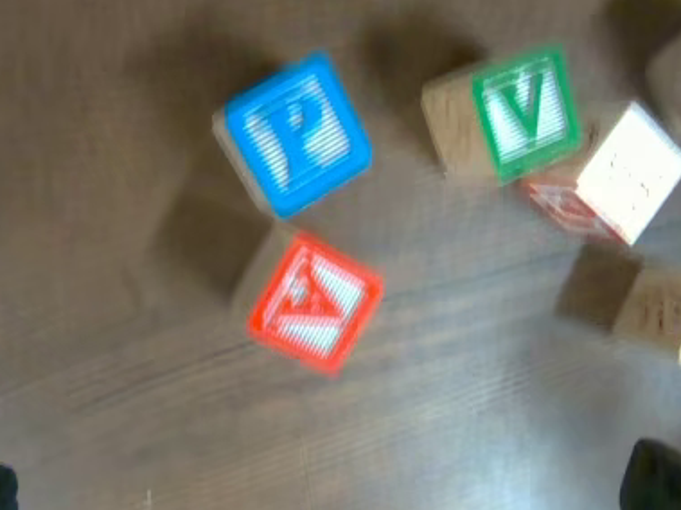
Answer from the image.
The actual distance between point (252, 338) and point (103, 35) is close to 0.101 m.
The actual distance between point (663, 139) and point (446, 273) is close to 0.077 m.
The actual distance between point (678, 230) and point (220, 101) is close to 0.178 m.
